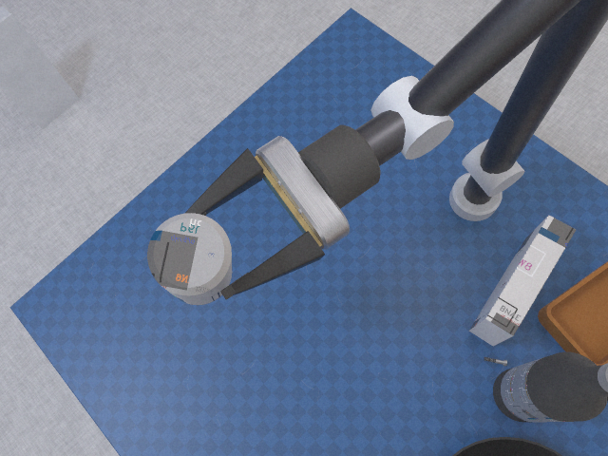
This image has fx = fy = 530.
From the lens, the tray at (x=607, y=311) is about 829 millimetres away.
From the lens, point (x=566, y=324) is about 825 millimetres away.
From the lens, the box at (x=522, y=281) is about 753 millimetres away.
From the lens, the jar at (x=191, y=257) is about 433 millimetres away.
